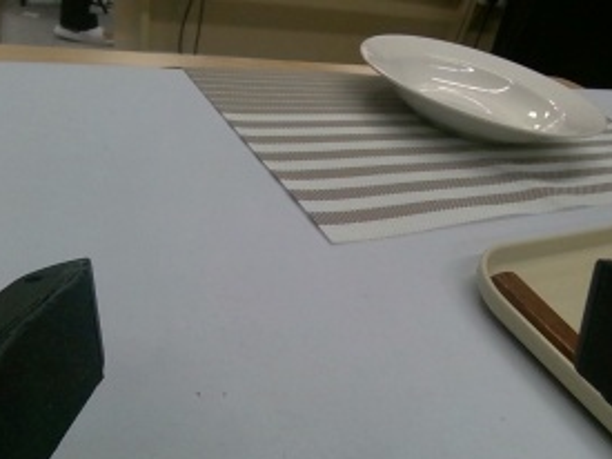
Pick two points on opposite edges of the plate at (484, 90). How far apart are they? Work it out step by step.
Actual size ~ 19.3 cm
Opposite edges: (360, 55), (595, 133)
Size in pixels = sqrt((595 - 360)**2 + (133 - 55)**2) = 248 px
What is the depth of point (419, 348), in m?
0.198
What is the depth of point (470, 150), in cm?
37.6
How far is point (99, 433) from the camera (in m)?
0.145
